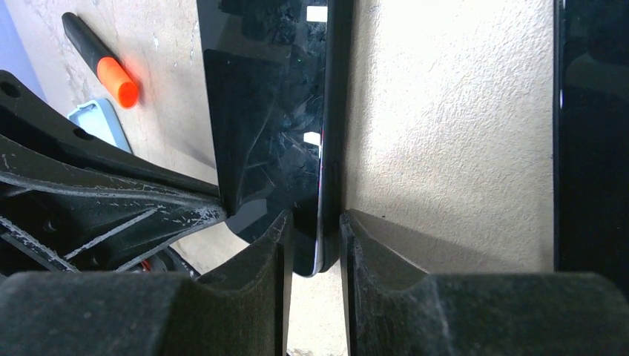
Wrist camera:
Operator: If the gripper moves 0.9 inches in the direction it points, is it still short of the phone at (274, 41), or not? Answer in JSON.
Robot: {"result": true}
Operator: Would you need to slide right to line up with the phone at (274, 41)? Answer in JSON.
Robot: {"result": false}
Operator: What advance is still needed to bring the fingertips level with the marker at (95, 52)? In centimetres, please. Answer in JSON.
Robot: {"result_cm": 15.2}
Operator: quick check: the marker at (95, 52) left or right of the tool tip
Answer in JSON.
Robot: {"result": "left"}
